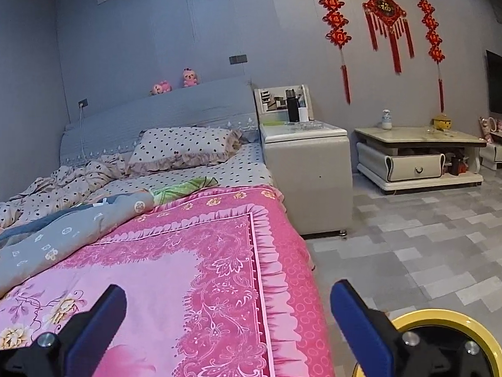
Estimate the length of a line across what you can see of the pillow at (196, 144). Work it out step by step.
Actual size ≈ 80.6 cm
Endpoints: (130, 154), (238, 138)
Apparent size = sqrt((238 - 130)^2 + (154 - 138)^2) = 109 px
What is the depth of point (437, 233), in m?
1.164
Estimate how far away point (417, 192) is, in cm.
169.8
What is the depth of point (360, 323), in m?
0.079
